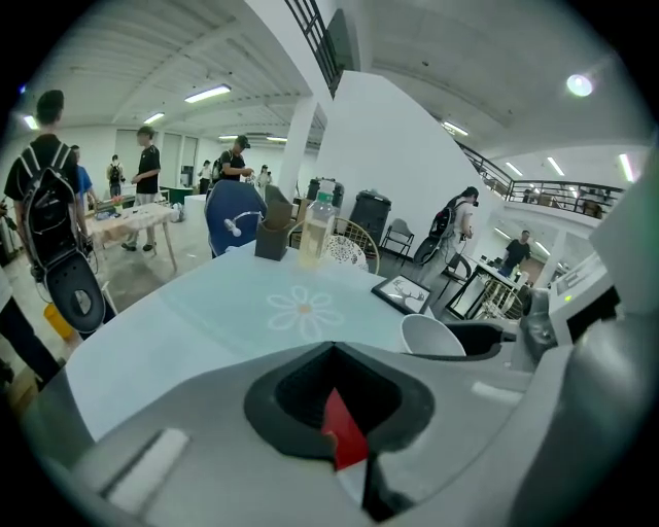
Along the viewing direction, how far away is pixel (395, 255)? 3.06 meters
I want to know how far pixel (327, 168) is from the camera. 2.73 meters
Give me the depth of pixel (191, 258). 1.74 meters
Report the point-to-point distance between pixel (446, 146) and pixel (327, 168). 2.38 meters
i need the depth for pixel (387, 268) 2.49 meters
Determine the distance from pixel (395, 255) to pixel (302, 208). 2.05 meters
